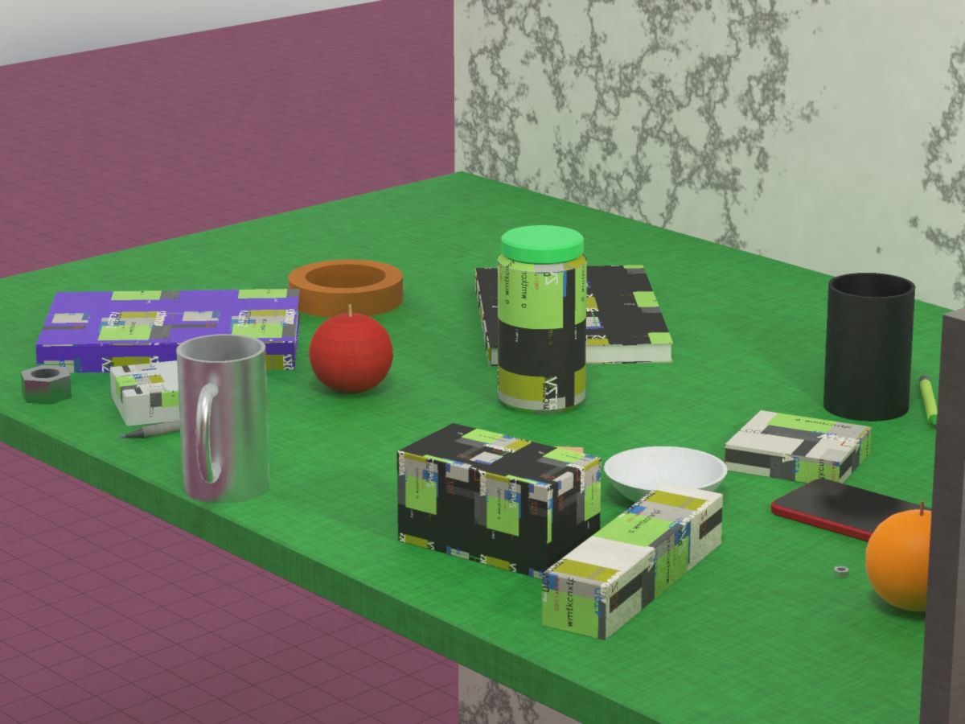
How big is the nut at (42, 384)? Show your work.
True size ~ 4.0 cm
Opposite edges: (22, 384), (70, 384)
Apparent size = 70 - 22 = 48 px
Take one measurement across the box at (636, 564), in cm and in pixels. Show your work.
True size ~ 6.1 cm
Opposite edges: (606, 525), (659, 594)
Apparent size = sqrt((659 - 606)**2 + (594 - 525)**2) = 87 px
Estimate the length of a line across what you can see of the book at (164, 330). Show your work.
True size ~ 22.6 cm
Opposite edges: (40, 332), (298, 329)
Apparent size = sqrt((298 - 40)**2 + (332 - 329)**2) = 258 px
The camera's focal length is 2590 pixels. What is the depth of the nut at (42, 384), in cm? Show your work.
Depth = focal length * true size / apparent size = 2590 * 4.0 / 48 = 215.8 cm
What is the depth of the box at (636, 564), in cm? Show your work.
Depth = focal length * true size / apparent size = 2590 * 6.1 / 87 = 181.6 cm
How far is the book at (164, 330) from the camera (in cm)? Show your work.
Depth = focal length * true size / apparent size = 2590 * 22.6 / 258 = 226.9 cm
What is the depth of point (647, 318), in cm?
232.6
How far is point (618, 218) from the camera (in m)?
2.701
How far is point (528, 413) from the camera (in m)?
2.143
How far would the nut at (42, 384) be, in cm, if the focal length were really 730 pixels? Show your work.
Depth = focal length * true size / apparent size = 730 * 4.0 / 48 = 60.8 cm
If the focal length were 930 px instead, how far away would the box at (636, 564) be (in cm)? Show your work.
Depth = focal length * true size / apparent size = 930 * 6.1 / 87 = 65.2 cm
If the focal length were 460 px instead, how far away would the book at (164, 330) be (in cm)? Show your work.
Depth = focal length * true size / apparent size = 460 * 22.6 / 258 = 40.3 cm
